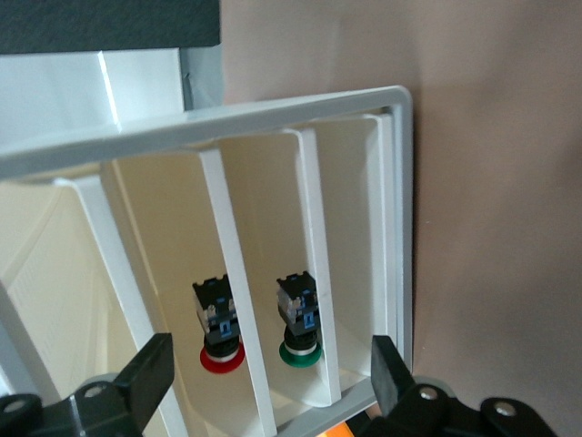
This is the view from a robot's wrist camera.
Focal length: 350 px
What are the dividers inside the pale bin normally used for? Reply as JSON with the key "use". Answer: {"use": "separating items into compartments"}
Estimate depth: the spot at x=307, y=31. Answer: Approximately 37.1 centimetres.
what depth is the red-capped button seen at x=220, y=350 at Answer: Approximately 28.3 centimetres.
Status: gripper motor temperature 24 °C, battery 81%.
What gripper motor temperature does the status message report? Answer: The status message reports a gripper motor temperature of 24 °C.
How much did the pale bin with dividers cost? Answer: The photo doesn't show what the bin cost, so I can't tell.
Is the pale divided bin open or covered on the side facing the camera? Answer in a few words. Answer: Open
